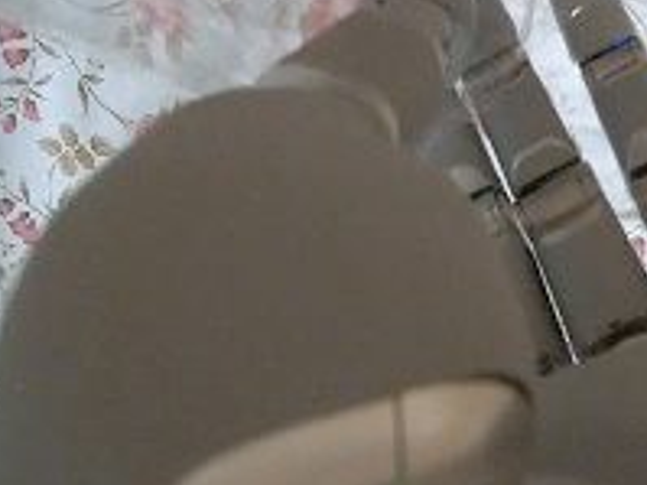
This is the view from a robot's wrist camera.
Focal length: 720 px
1. Depth estimate for the spot at pixel (89, 99), please. (Unit: mm)
approximately 768 mm
2. Which of the spot at pixel (290, 480) and the spot at pixel (63, 190) is the camera farther from?
the spot at pixel (63, 190)
3. In terms of distance from the camera, does the spot at pixel (316, 450) exceed the spot at pixel (232, 79)?
nope
4. The spot at pixel (232, 79) from the spot at pixel (290, 480), distance, in mm?
approximately 632 mm
5. The spot at pixel (47, 138) is how far from the camera, in mm?
approximately 800 mm
6. the depth at the spot at pixel (11, 154), in mm?
approximately 825 mm
